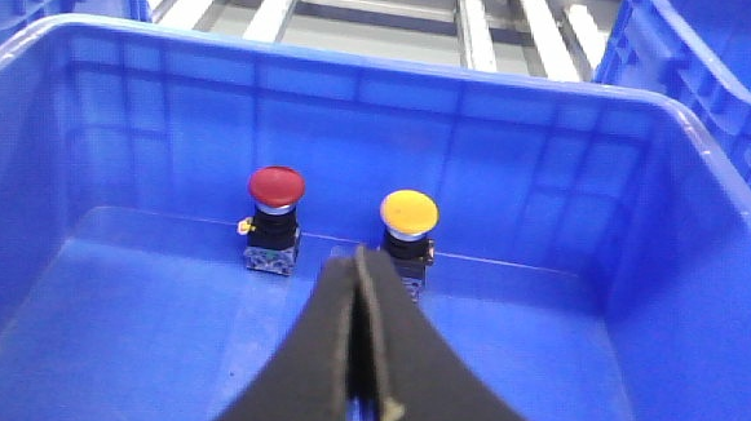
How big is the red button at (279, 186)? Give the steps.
Real size ≈ 3.6 cm
Opposite edges: (248, 186), (304, 186)
Size in the image = 304 - 248 = 56 px
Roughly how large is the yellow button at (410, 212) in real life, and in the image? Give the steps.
Real size ≈ 3.7 cm
Opposite edges: (380, 212), (437, 212)
Size in the image = 437 - 380 = 57 px
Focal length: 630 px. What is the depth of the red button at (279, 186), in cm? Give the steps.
Distance from the camera = focal length · real size / size in the image = 630 · 3.6 / 56 = 40.5 cm
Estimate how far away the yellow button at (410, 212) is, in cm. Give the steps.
Distance from the camera = focal length · real size / size in the image = 630 · 3.7 / 57 = 40.9 cm
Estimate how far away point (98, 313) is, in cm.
40.6
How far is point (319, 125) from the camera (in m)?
0.43
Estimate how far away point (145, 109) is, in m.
0.43
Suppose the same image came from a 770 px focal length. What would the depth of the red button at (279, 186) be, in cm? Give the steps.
Distance from the camera = focal length · real size / size in the image = 770 · 3.6 / 56 = 49.5 cm
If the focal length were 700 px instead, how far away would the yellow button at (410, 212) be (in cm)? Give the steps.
Distance from the camera = focal length · real size / size in the image = 700 · 3.7 / 57 = 45.4 cm
